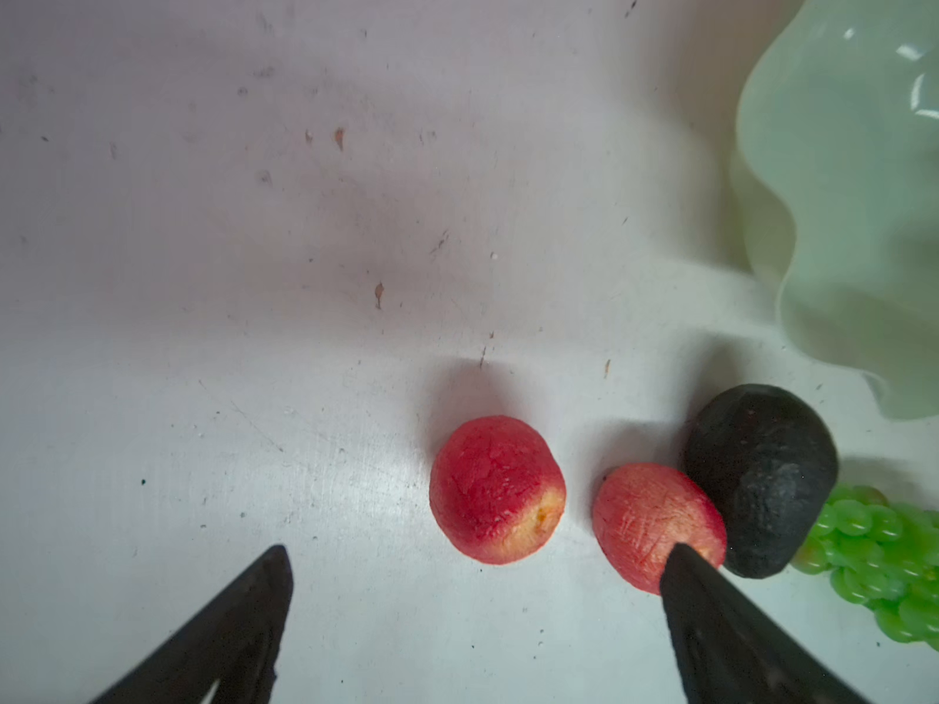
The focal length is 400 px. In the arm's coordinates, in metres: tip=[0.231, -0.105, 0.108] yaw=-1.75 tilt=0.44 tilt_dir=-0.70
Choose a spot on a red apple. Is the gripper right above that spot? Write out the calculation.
Red apple: at (495, 471)
Going straight down, the gripper lands at: (427, 464)
Error right in the picture ≈ 0.023 m
Error up in the picture ≈ 0.002 m
Picture right, in the arm's axes = (cos(yaw), sin(yaw)) = (cos(-1.75), sin(-1.75)) = (-0.178, -0.984)
Picture up, in the arm's axes = (-sin(yaw), cos(yaw)) = (0.984, -0.178)
Move = error right × picture right + error up × picture up = 0.023 × (-0.178, -0.984) + 0.002 × (0.984, -0.178) = (-0.002, -0.023) m
New position = tip + move = (0.231, -0.105) + (-0.002, -0.023) = (0.229, -0.128) m
Distance to move = √((-0.002)² + (-0.023)²) = 0.023 m
Lined up (within 0.02 m)? 0.023 ≥ 0.02, so no
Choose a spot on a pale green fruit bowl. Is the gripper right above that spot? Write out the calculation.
Pale green fruit bowl: at (884, 160)
Going straight down, the gripper lands at: (427, 464)
Error right in the picture ≈ 0.267 m
Error up in the picture ≈ 0.139 m
Picture right, in the arm's axes = (cos(yaw), sin(yaw)) = (cos(-1.75), sin(-1.75)) = (-0.178, -0.984)
Picture up, in the arm's axes = (-sin(yaw), cos(yaw)) = (0.984, -0.178)
Move = error right × picture right + error up × picture up = 0.267 × (-0.178, -0.984) + 0.139 × (0.984, -0.178) = (0.089, -0.287) m
New position = tip + move = (0.231, -0.105) + (0.089, -0.287) = (0.320, -0.392) m
Distance to move = √(0.089² + (-0.287)²) = 0.300 m
Lined up (within 0.02 m)? 0.300 ≥ 0.02, so no
